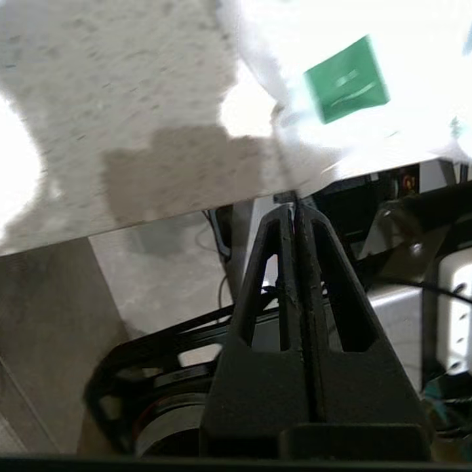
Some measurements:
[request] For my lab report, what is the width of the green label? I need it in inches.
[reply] 1.2 in
